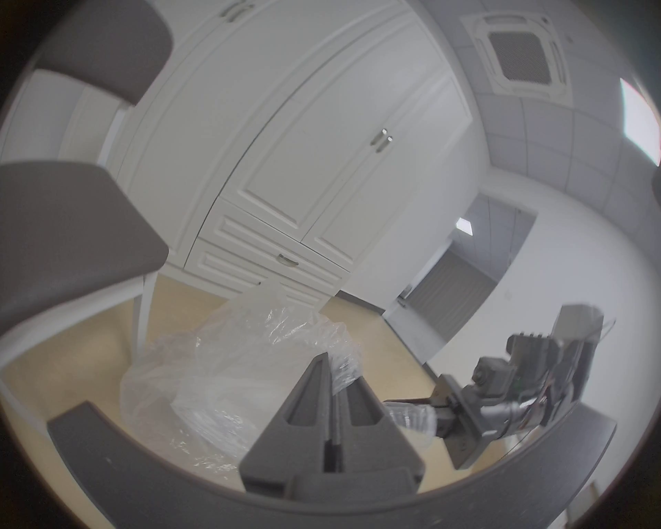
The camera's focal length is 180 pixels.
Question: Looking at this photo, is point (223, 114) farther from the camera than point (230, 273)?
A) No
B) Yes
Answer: A) No

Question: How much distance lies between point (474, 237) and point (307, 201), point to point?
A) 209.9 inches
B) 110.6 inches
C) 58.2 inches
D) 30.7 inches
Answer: A) 209.9 inches

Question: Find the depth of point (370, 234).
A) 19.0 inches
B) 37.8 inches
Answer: B) 37.8 inches

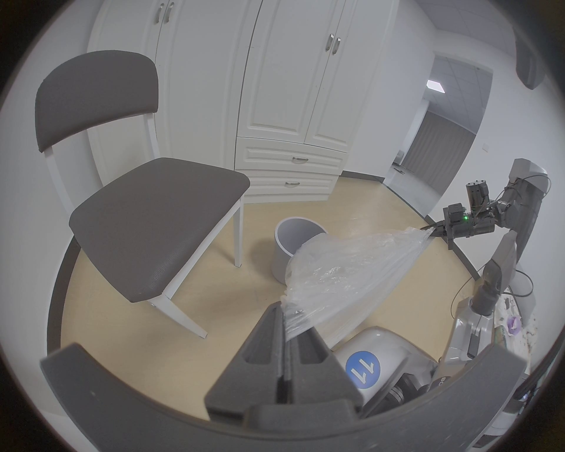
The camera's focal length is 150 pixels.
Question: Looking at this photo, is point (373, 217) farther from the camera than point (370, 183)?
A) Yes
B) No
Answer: B) No

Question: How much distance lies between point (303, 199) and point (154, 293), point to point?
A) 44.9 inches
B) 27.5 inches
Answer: A) 44.9 inches

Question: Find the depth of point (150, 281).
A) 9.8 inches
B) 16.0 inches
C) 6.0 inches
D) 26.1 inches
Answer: C) 6.0 inches

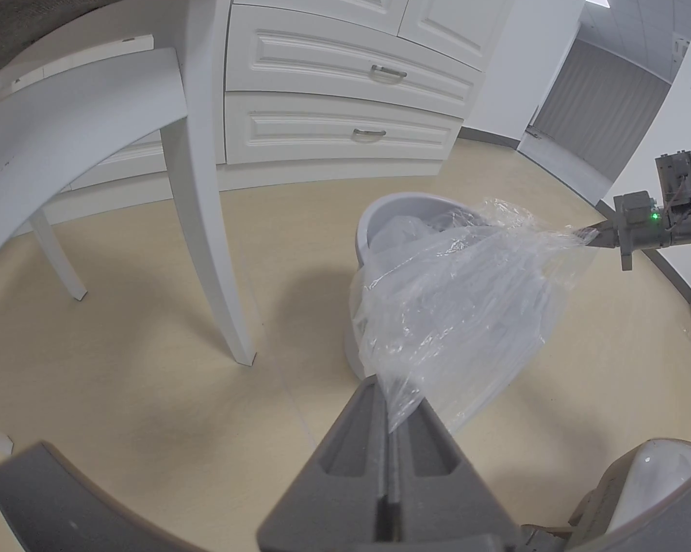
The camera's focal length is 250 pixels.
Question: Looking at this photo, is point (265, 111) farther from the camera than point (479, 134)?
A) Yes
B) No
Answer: B) No

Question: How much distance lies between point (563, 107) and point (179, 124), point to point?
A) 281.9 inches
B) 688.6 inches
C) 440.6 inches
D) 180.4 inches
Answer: A) 281.9 inches

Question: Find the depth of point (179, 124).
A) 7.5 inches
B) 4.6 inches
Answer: B) 4.6 inches

